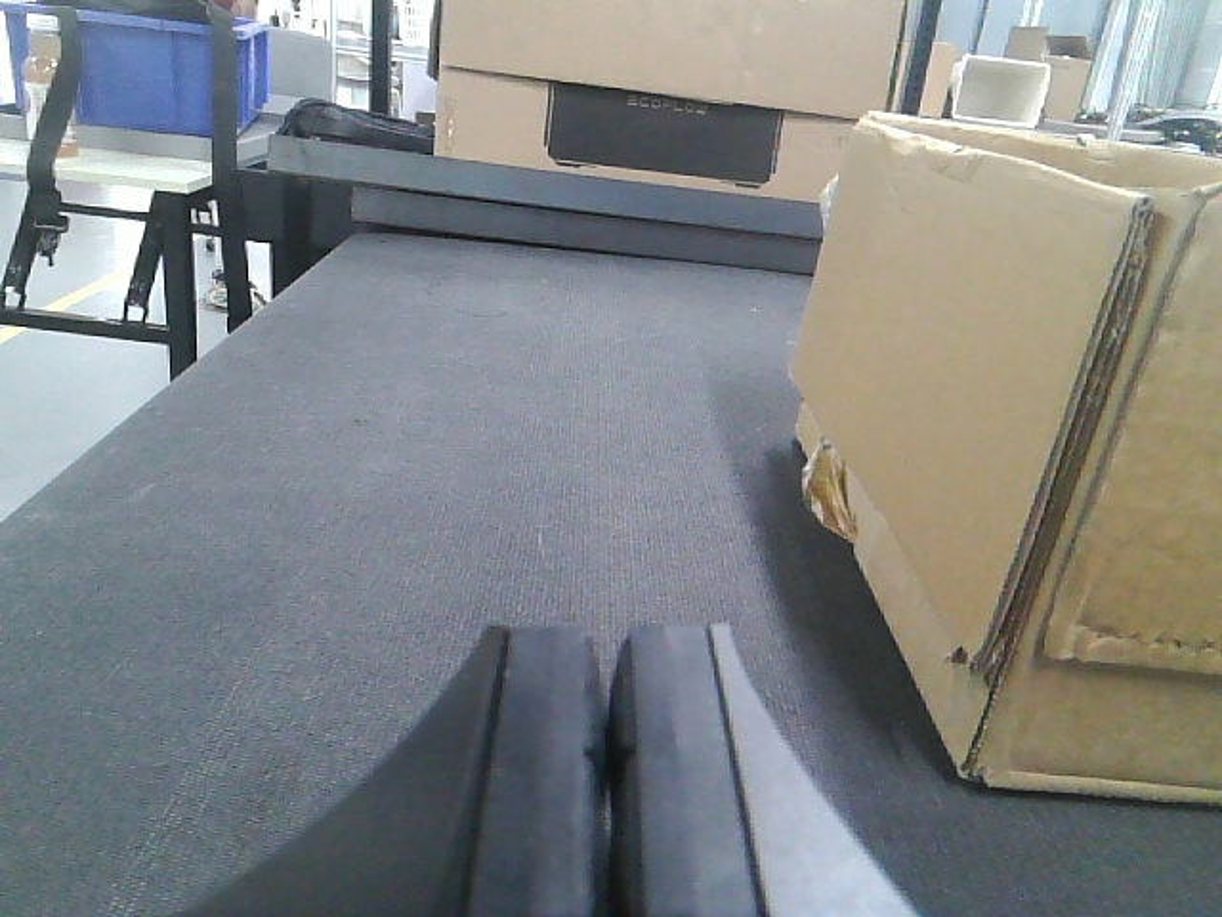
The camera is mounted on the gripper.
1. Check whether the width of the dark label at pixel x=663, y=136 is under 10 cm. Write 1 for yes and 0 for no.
1
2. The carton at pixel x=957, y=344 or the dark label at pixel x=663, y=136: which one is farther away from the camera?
dark label
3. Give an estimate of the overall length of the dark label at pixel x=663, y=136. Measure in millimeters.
237
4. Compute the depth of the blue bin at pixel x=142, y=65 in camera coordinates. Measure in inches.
51.7
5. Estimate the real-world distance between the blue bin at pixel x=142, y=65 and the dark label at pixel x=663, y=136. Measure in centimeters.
80.1
